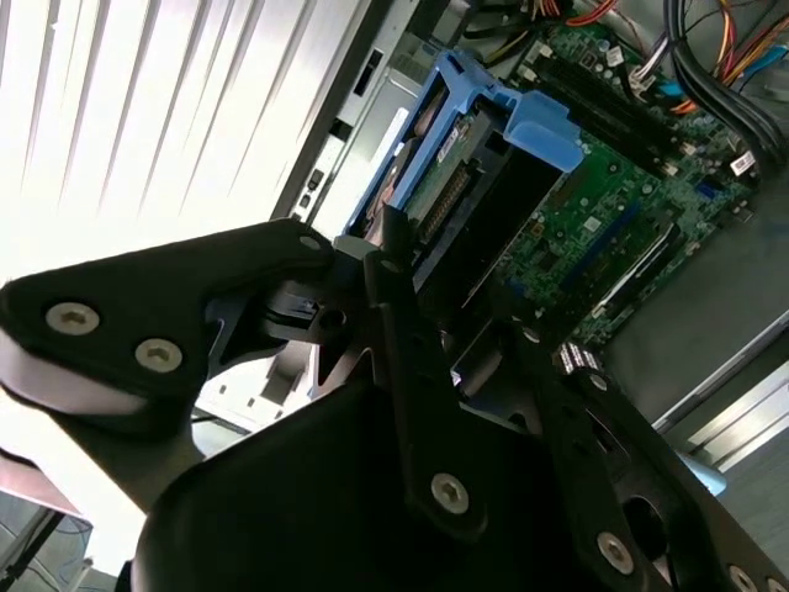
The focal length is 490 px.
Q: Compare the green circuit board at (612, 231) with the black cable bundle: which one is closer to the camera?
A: the black cable bundle
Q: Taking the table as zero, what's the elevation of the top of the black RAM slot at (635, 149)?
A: 2.4 cm
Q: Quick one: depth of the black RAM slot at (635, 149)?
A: 42.1 cm
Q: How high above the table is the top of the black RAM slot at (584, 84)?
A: 2.4 cm
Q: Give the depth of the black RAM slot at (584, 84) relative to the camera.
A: 39.9 cm
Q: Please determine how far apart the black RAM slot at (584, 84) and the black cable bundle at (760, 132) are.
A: 13.1 cm
